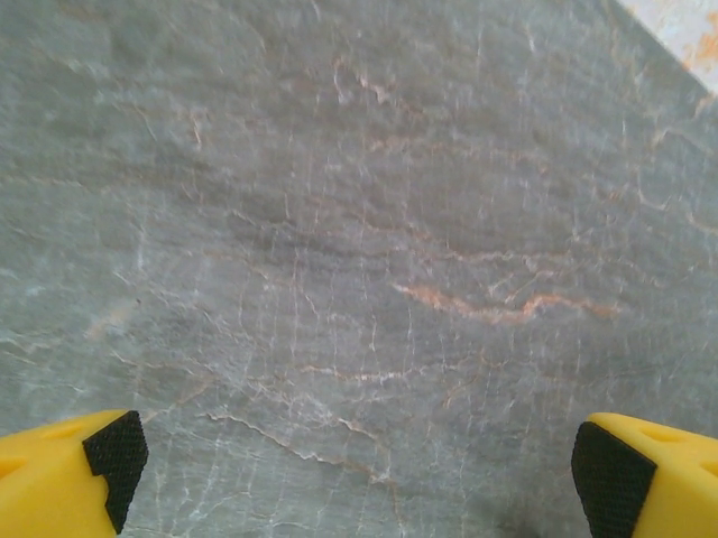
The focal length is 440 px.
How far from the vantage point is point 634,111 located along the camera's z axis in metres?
0.350

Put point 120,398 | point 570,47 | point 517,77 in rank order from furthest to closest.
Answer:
point 570,47 > point 517,77 > point 120,398

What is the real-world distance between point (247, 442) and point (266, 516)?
3.7 centimetres

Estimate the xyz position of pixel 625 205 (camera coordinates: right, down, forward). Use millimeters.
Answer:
(206, -49, 331)

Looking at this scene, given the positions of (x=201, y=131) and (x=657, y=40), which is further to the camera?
(x=657, y=40)

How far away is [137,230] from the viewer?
20.7cm

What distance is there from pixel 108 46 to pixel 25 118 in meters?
0.052

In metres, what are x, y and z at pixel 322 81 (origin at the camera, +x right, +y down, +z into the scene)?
(-0.018, -0.109, 0.253)

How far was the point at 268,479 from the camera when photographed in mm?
213

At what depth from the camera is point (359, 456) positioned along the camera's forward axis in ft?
0.758

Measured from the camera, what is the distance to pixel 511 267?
0.932ft

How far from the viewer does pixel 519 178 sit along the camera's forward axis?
29.7 cm

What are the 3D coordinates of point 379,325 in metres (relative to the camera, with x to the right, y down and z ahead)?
(0.014, 0.031, 0.245)

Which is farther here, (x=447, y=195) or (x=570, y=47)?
(x=570, y=47)

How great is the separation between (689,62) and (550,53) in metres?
0.158

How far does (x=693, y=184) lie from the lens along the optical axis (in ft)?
1.199

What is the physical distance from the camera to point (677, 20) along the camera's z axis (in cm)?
35.8

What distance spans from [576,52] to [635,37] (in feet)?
0.245

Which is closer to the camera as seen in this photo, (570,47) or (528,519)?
(528,519)

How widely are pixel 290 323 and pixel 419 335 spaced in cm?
7.5

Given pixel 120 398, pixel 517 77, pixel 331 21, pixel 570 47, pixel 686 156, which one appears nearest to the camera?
pixel 120 398

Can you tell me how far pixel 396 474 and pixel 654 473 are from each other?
18.7 centimetres

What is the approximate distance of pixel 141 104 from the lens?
215 mm
